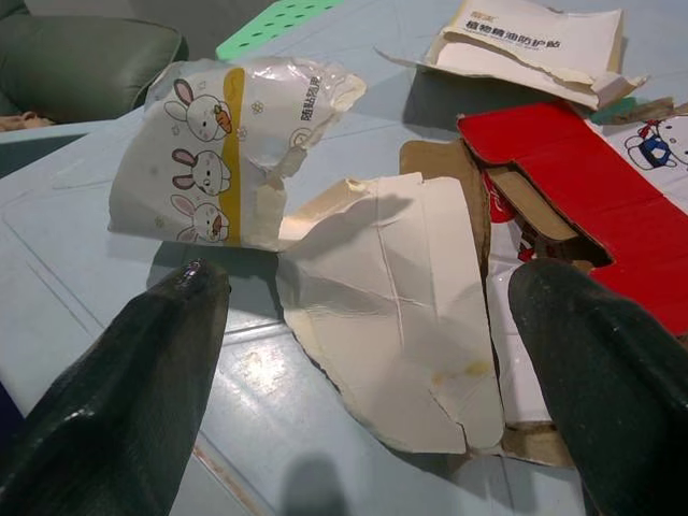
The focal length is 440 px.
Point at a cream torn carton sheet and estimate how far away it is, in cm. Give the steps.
Position in the image: (398, 290)
Edges: (363, 179), (406, 451)
Span in the image = √((406 − 363)² + (451 − 179)²) = 275 px
Real span ≈ 9.0 cm
Depth = focal length × real span ÷ span in the image = 440 × 9.0 ÷ 275 = 14.4 cm
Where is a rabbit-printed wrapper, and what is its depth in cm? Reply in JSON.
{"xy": [216, 151], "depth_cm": 14.3}
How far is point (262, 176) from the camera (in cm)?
14.1
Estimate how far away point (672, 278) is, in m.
0.137
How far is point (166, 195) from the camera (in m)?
0.155
